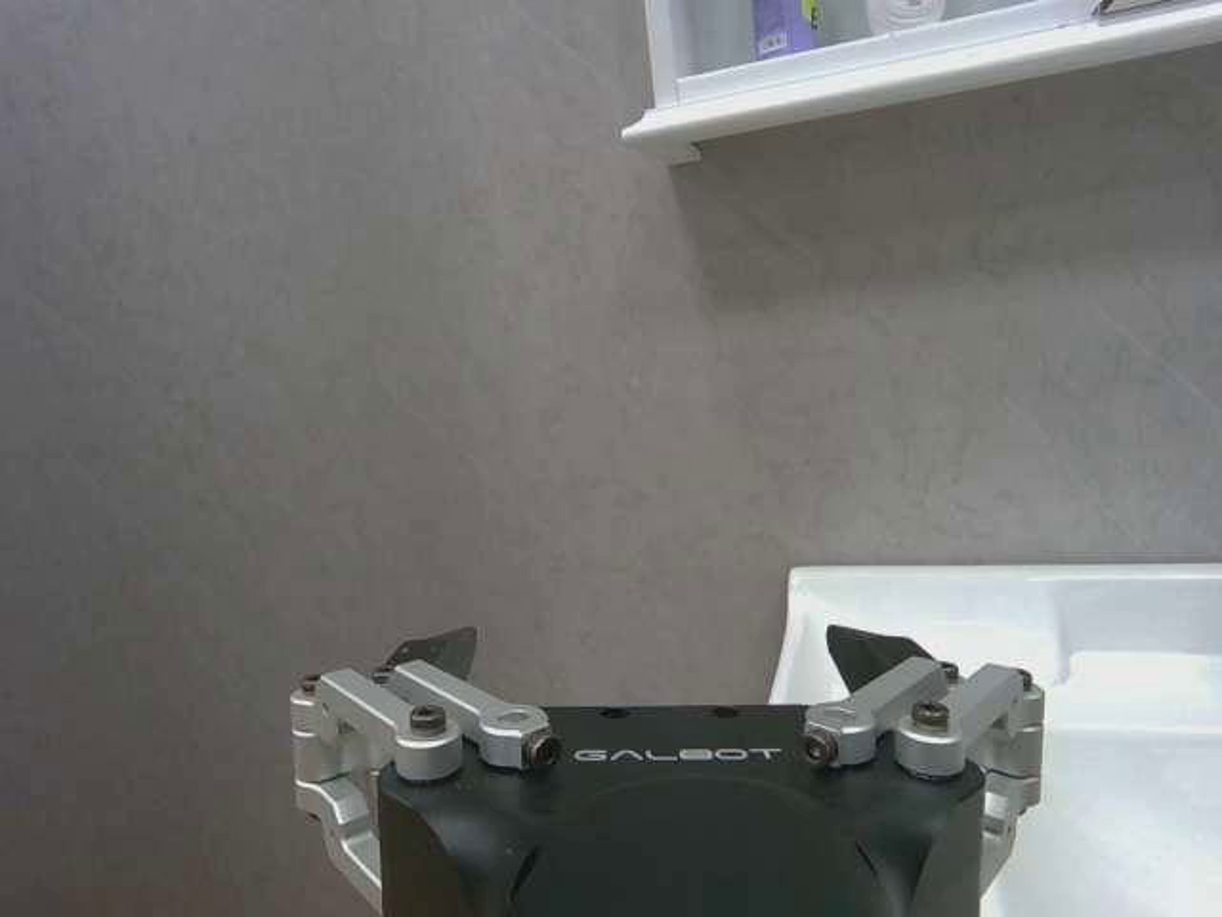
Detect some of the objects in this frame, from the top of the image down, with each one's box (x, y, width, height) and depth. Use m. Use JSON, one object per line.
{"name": "white wall shelf", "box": [622, 0, 600, 164], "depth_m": 0.520}
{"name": "white sink", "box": [771, 565, 451, 352], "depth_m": 0.507}

